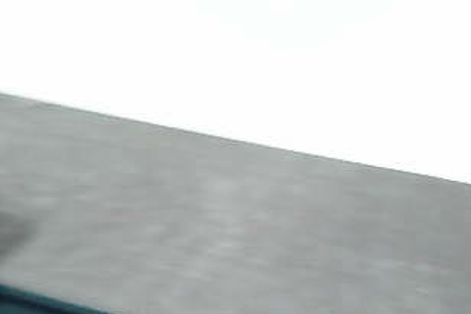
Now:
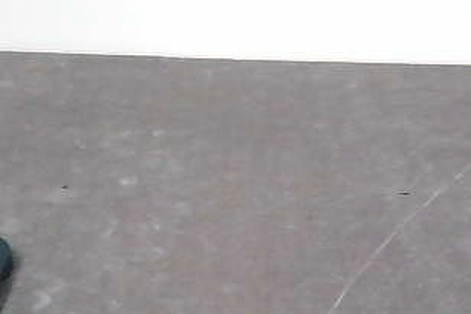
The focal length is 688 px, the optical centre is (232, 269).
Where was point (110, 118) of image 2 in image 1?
[382, 243]
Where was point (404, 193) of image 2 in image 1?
out of view
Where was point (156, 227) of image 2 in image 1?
out of view
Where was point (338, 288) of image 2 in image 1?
out of view
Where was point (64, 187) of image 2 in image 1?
out of view
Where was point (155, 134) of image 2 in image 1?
[420, 269]
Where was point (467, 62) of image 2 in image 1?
out of view
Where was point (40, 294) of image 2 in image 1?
out of view
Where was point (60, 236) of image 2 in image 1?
out of view
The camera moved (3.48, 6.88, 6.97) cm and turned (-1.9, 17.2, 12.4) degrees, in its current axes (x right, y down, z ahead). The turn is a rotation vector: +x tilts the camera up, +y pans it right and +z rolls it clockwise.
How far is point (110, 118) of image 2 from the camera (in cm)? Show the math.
In image 1: (382, 243)
Lens distortion: small
With the camera's turn undone = (382, 243) rotated by (1.9, -17.2, -12.4) degrees = (163, 212)
Parallax in y = 212 - 118 = 94 px
Pixels from centre = 212 - 269 = -57 px
Depth = (focal length × move down - pixels from centre × move ahead) / parallax = (688 × 6.88 - (-57) × 6.97) / 94 = (4733.44 - (-397.29)) / 94 = 5130.73 / 94 = 54.6 cm
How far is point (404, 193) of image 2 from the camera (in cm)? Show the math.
In image 1: out of view, so can't triangulate
Depth by eye ≈ 46.1 cm
